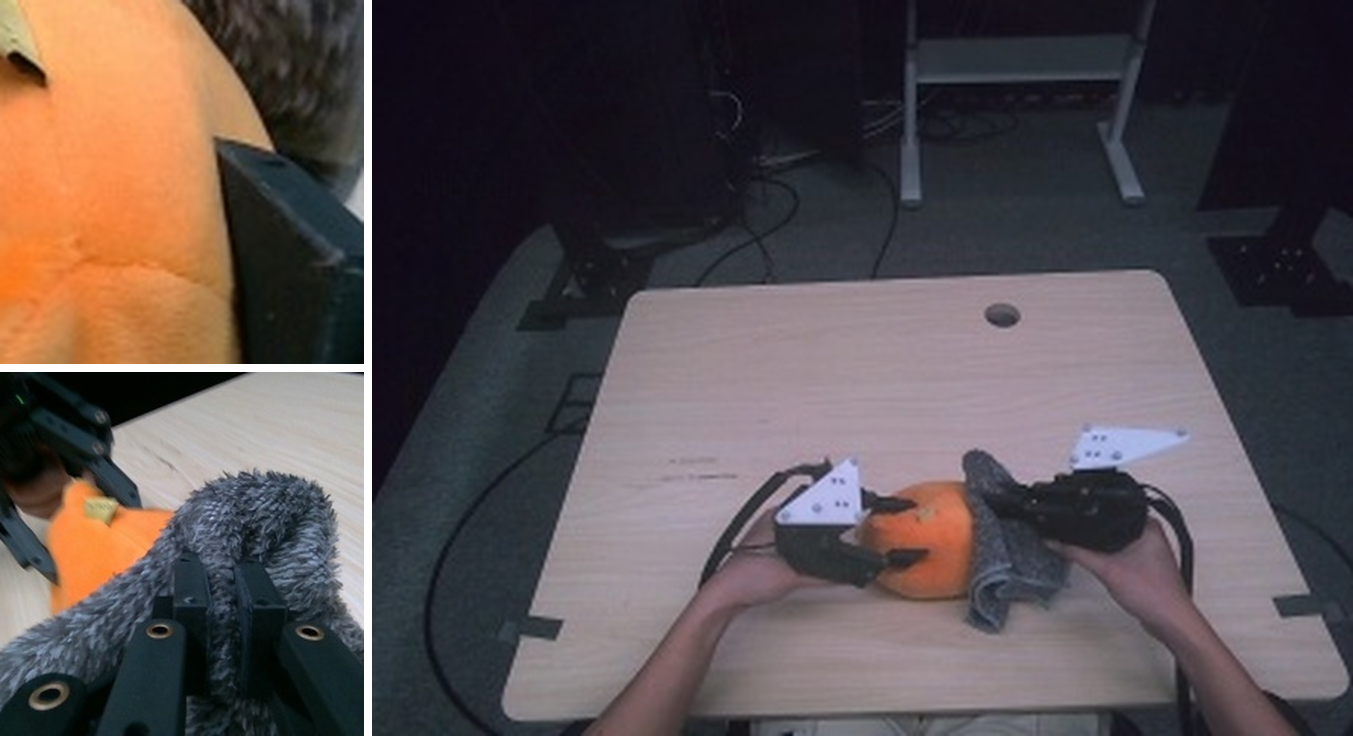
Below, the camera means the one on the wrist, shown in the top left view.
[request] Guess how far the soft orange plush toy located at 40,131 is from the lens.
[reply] 8.4 cm
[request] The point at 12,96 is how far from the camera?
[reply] 8.6 cm
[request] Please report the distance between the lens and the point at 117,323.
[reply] 8.0 cm
